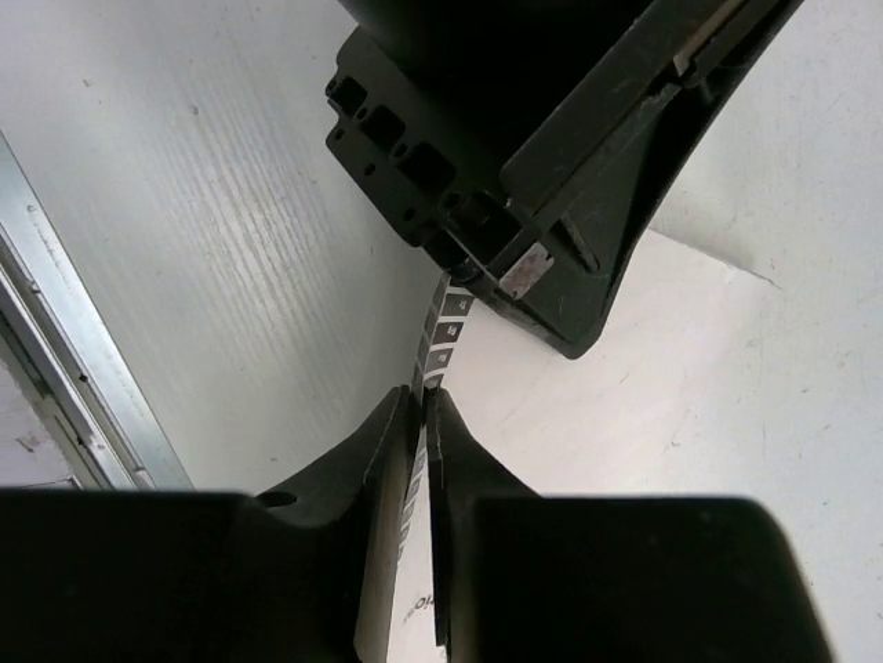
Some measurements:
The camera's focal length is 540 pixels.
The axial distance from the jaws to the aluminium rail near (69, 344) is 6.0 cm.
The lateral move that lines the hand up with the aluminium rail near (69, 344) is 15.3 cm to the left.
